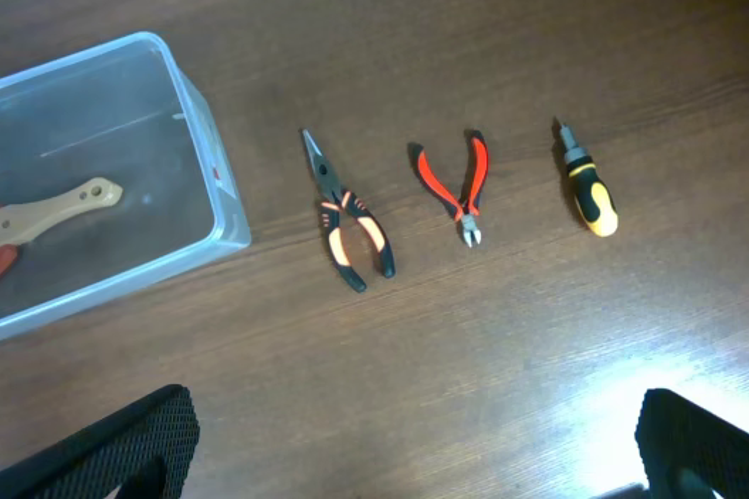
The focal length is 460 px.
if the hand moves 0.68m straight ahead, does it still fall short of the screwdriver
Return JSON.
Answer:
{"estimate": false}
Find the left/right offset of the screwdriver relative to the tips of the gripper. [metres] Return JSON. Positive means left.
Answer:
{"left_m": -0.163}
